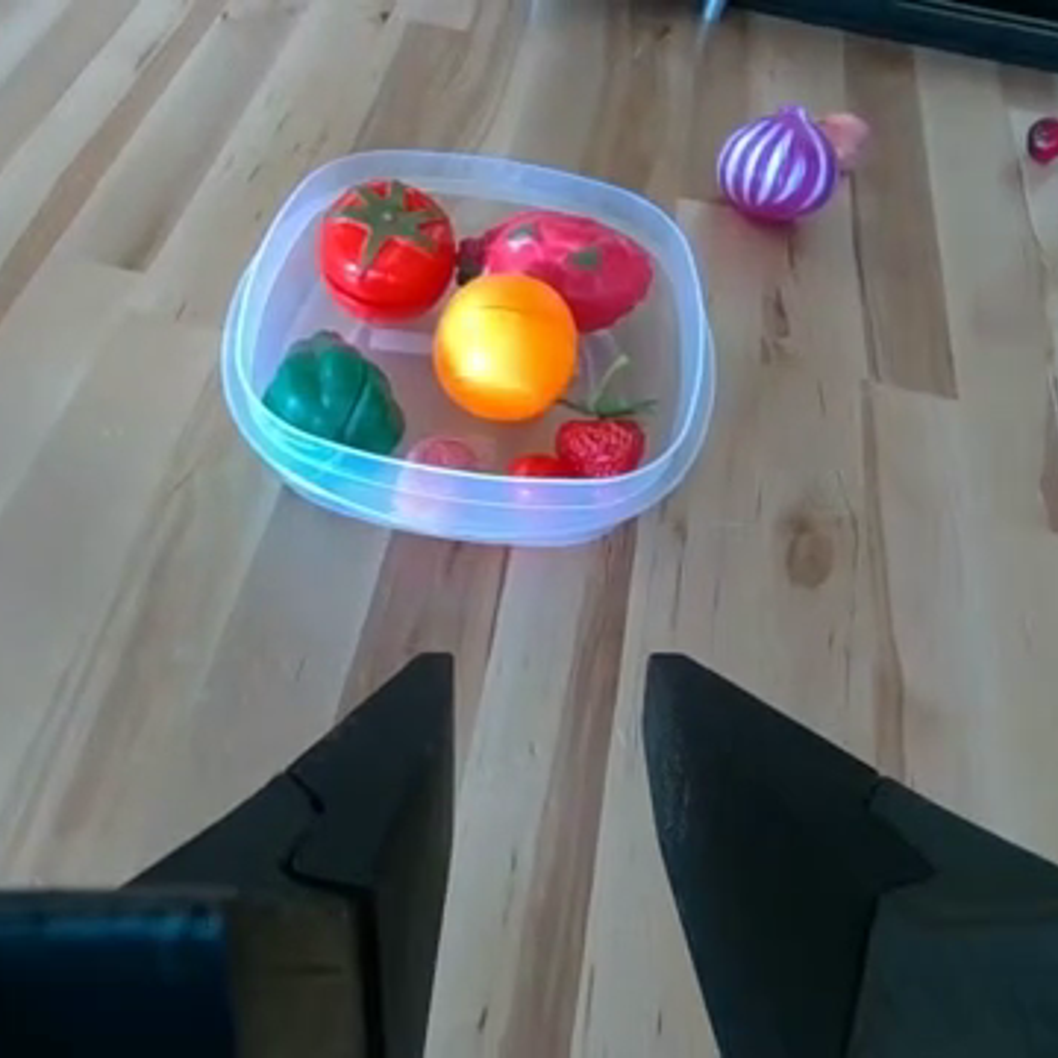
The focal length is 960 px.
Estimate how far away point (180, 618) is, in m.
0.307
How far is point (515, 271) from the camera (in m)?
0.358
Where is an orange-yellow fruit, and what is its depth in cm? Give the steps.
Location: (509, 345)
Edge pixels: (505, 274), (505, 421)
Span in pixels = 421 - 274 = 147 px
Physical span ≈ 5.2 cm
Depth = focal length · physical span / span in pixels = 960 · 5.2 / 147 = 34.0 cm
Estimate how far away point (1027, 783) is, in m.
0.303
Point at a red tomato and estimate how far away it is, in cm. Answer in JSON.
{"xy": [386, 248], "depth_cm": 35.2}
